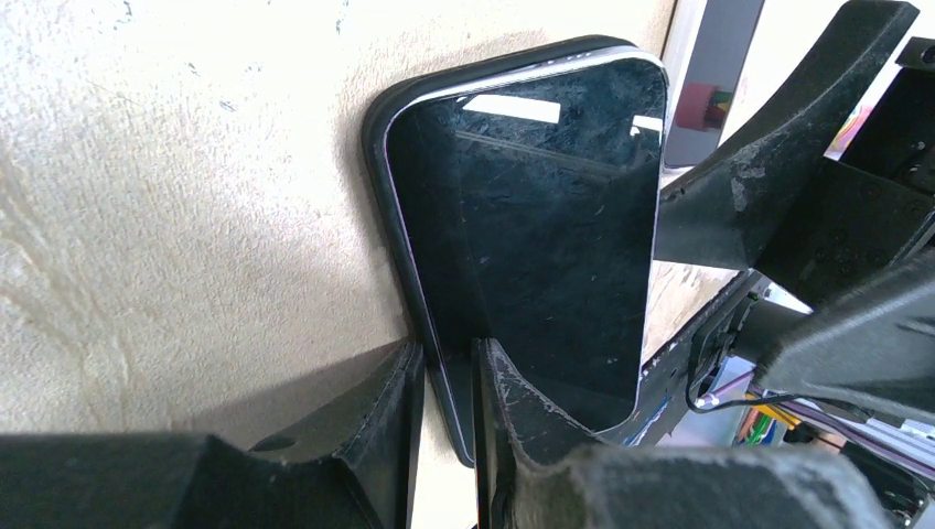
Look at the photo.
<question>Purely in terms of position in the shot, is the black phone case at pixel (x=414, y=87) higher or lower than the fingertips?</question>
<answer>higher</answer>
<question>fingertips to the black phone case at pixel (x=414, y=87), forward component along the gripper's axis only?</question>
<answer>21 millimeters</answer>
